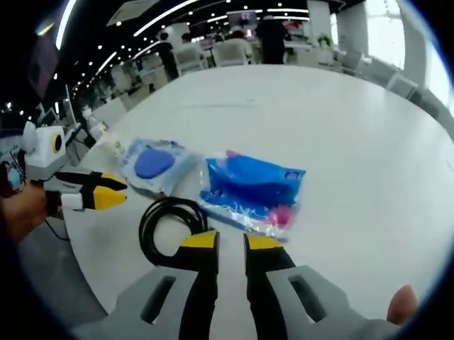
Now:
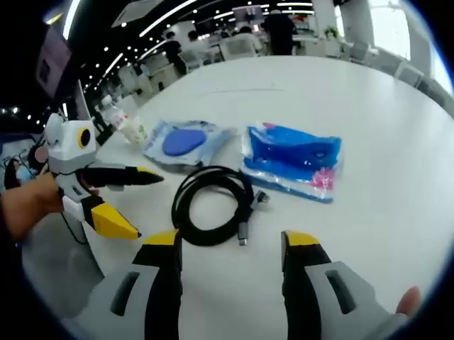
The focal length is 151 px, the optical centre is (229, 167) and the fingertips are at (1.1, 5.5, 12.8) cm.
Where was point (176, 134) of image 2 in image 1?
[148, 155]
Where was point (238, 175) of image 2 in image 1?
[195, 207]
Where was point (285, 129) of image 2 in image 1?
[248, 159]
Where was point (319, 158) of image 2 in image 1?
[277, 195]
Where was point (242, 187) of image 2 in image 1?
[198, 220]
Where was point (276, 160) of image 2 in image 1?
[233, 194]
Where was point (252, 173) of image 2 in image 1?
[208, 207]
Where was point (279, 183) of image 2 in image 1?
[234, 218]
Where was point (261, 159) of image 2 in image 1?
[218, 191]
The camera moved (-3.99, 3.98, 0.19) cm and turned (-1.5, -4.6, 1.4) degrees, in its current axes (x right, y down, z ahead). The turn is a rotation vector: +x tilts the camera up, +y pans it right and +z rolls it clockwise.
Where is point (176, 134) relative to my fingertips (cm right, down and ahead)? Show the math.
Match in image 1: (148, 155)
Lens distortion: too large to triangulate
Depth by eye ≈ 31.0 cm
Right of the camera ≈ -11.6 cm
Down from the camera ≈ -7.1 cm
From the fingertips = (right, down, depth) - fingertips = (-11.6, -7.1, 31.0) - (1.1, 5.5, 12.8) = (-12.7, -12.6, 18.2) cm
Between the fingers? no
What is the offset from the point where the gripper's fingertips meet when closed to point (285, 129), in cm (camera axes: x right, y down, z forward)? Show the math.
Match in image 1: (248, 159)
Lens distortion: too large to triangulate
Depth by eye ≈ 21.6 cm
Right of the camera ≈ 8.6 cm
Down from the camera ≈ -5.9 cm
From the fingertips = (right, down, depth) - fingertips = (8.6, -5.9, 21.6) - (1.1, 5.5, 12.8) = (7.5, -11.4, 8.8) cm
Between the fingers? no
